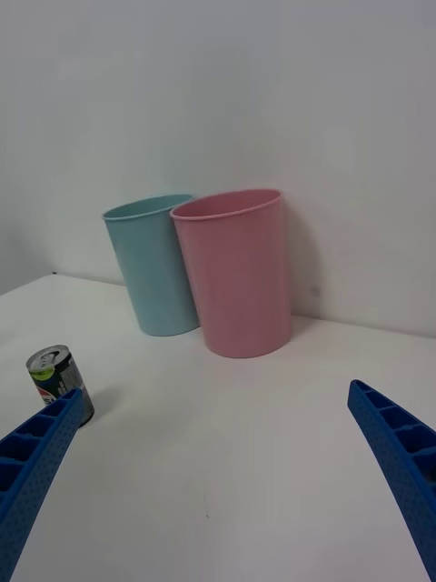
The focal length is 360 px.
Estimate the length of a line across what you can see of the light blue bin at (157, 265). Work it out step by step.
True span: about 26.2 cm
Edges: (147, 199), (154, 335)
Apparent span = sqrt((154 - 147)^2 + (335 - 199)^2) = 136 px
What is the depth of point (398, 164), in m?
0.44
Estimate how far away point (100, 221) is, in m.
0.87
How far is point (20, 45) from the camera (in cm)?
77.7
